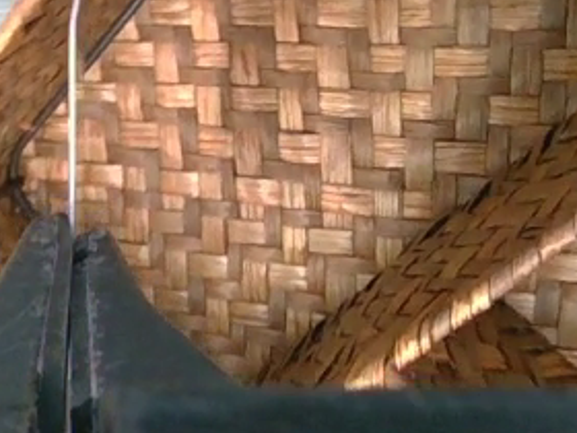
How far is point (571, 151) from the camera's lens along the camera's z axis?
0.212 m

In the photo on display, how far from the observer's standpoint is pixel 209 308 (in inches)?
11.45

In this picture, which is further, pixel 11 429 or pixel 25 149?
pixel 25 149

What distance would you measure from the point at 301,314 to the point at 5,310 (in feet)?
0.625

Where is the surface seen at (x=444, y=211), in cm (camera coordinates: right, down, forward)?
(4.1, -0.2, 25.9)

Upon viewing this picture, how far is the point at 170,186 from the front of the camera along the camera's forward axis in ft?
0.916

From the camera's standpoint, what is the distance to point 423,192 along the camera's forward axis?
25.8 centimetres

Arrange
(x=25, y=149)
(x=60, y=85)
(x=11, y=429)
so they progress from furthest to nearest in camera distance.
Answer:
(x=25, y=149), (x=60, y=85), (x=11, y=429)

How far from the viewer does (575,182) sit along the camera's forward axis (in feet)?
0.618

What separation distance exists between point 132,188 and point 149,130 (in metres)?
0.021

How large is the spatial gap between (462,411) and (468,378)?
212 mm

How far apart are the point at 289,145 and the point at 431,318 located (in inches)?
3.50

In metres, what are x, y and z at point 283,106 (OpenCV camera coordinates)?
(-0.002, -0.032, 0.260)

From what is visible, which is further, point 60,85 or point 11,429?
point 60,85

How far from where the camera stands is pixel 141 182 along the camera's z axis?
28.2cm

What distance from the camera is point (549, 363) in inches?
10.15

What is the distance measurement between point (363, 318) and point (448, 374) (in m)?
0.025

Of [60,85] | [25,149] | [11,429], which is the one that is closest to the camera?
[11,429]

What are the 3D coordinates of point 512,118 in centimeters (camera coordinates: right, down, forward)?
(5.5, -2.6, 24.5)

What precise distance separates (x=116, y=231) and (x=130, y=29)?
0.068 metres

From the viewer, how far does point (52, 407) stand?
71 mm

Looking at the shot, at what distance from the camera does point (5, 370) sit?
80 mm
